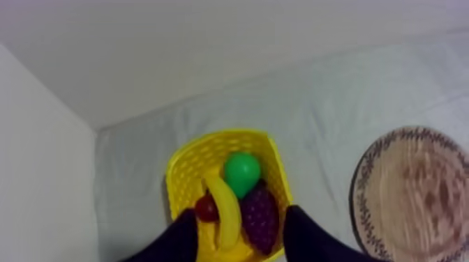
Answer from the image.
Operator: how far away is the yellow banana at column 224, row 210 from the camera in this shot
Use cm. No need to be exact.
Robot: about 46 centimeters
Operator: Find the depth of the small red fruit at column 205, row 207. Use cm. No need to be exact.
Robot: about 47 centimeters
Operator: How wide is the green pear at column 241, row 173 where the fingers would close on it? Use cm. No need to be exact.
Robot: about 7 centimeters
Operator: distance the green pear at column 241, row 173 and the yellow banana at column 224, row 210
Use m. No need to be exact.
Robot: about 0.07 meters
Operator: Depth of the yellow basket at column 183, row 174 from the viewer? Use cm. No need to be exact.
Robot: about 46 centimeters
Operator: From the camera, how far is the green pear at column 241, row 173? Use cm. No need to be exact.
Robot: about 47 centimeters
